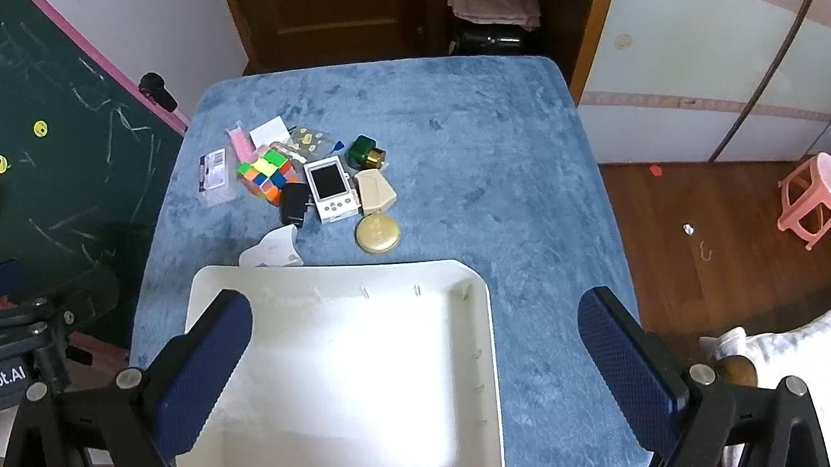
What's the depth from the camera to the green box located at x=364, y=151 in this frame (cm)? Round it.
The camera is 51 cm from the green box located at x=364, y=151.
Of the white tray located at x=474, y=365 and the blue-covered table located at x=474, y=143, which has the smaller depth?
The white tray is the nearer one.
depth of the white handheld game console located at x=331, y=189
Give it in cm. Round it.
Close to 50 cm.
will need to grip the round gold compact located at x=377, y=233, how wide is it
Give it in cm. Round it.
It's about 5 cm across.
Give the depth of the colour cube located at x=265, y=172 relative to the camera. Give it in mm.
Roughly 480 mm.
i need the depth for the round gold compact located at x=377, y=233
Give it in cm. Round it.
About 46 cm from the camera.
